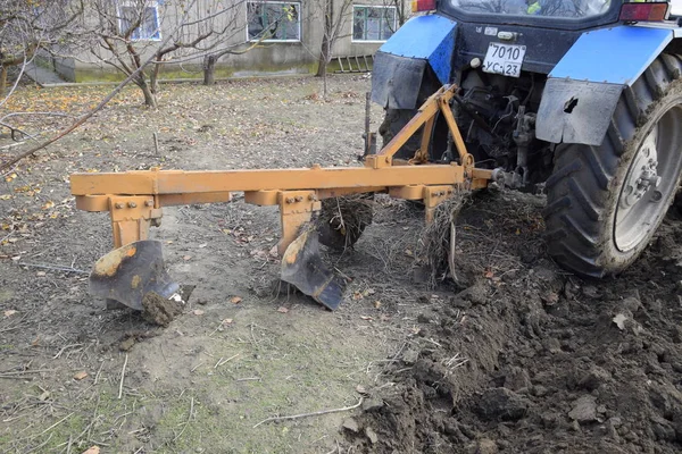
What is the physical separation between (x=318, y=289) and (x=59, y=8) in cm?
566

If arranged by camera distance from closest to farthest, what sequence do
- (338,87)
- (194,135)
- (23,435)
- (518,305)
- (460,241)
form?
(23,435) < (518,305) < (460,241) < (194,135) < (338,87)

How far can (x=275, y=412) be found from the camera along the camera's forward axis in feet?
9.35

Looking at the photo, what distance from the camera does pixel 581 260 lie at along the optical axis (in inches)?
158

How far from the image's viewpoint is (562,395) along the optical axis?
10.1 feet

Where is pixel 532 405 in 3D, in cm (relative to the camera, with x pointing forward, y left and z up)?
(302, -93, -87)

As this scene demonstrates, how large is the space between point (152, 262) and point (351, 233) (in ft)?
4.86

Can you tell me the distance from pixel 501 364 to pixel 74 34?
515 cm

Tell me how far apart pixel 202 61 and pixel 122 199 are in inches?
458

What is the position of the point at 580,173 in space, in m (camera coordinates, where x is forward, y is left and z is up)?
(3.76, -1.44, 0.33)

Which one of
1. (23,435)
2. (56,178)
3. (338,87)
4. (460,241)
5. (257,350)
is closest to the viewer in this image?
(23,435)

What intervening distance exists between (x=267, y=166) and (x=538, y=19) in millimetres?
3563

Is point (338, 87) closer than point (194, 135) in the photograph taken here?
No

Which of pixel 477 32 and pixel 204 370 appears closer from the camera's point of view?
pixel 204 370

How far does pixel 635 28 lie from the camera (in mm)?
3672

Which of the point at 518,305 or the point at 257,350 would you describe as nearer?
the point at 257,350

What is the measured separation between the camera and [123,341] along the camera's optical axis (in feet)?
10.8

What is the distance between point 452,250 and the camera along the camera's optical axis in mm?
3963

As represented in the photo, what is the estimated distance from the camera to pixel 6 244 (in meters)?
4.78

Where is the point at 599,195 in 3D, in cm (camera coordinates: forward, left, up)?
(375, -156, 19)

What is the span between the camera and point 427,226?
4.04m

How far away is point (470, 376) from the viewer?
128 inches

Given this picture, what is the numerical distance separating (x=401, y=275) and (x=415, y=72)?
149cm
